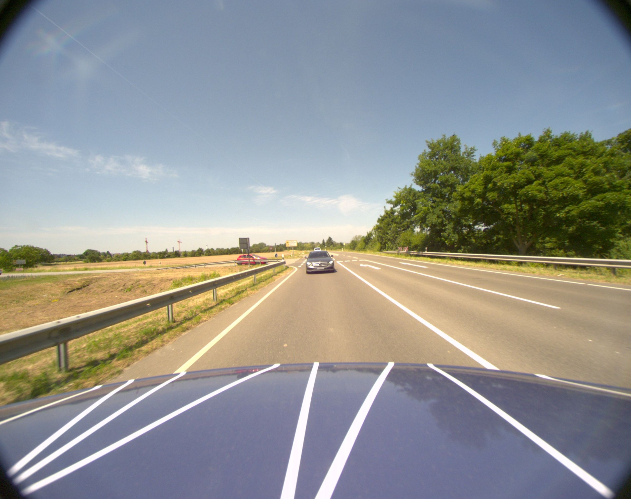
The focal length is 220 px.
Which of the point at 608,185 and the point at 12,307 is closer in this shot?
the point at 608,185

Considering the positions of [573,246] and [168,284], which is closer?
[573,246]

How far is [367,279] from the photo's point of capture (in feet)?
37.8

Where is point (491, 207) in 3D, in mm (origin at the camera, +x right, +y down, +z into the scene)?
(13104, -3342, 16618)

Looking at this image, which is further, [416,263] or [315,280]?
[416,263]

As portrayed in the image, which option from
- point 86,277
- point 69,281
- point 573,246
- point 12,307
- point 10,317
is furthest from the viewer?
point 86,277

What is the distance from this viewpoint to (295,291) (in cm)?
918

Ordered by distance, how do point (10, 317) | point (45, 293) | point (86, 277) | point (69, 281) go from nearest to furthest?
point (10, 317)
point (45, 293)
point (69, 281)
point (86, 277)

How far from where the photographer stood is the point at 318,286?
10.1m

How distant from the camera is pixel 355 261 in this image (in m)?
24.8

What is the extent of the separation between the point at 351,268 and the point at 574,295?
11.6m

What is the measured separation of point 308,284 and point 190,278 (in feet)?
54.7

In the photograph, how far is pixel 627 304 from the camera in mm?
5622

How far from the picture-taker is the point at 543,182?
1250 cm

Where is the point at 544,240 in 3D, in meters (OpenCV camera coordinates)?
(13.06, -0.64, 12.72)

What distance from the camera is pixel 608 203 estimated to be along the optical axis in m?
10.1

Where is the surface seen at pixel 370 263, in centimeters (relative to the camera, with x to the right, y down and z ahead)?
(527, 108, 2159)

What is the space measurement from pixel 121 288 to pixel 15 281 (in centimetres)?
1450

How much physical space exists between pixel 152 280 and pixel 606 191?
34.6m

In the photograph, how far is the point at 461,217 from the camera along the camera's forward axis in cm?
2002

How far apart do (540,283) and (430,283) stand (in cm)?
397

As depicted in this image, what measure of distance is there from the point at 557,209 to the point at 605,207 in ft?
4.91

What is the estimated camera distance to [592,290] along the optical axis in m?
7.18
